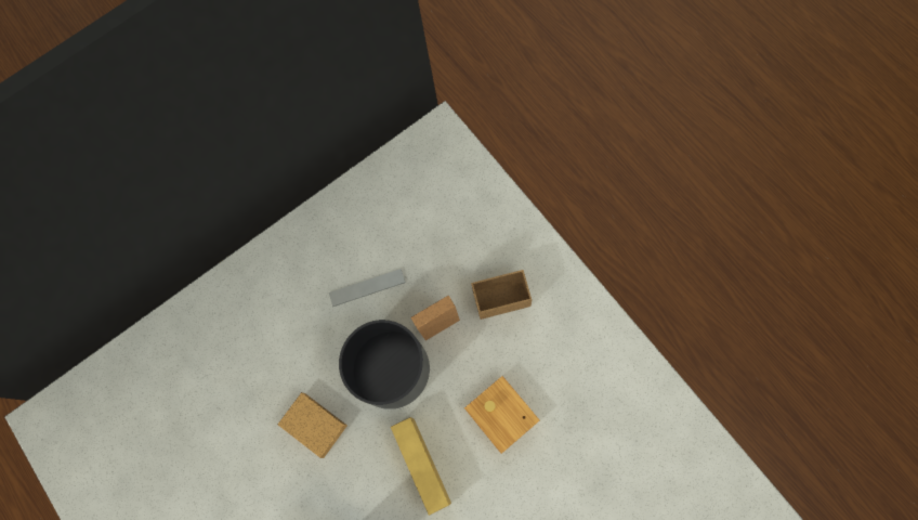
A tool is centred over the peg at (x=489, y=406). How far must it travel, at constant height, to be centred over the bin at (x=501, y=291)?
16.6 centimetres.
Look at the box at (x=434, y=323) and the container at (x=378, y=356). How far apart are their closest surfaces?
0.8 centimetres.
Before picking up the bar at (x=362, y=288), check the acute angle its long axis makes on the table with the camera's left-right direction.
18 deg.
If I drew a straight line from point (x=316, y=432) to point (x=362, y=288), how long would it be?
22.6 centimetres.
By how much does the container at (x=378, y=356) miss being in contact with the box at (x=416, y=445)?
2.2 centimetres.
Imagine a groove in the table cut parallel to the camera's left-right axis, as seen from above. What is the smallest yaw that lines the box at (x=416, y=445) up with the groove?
65 deg.
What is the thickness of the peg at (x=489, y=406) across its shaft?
1.5 centimetres.
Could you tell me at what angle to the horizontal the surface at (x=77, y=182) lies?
90 deg.
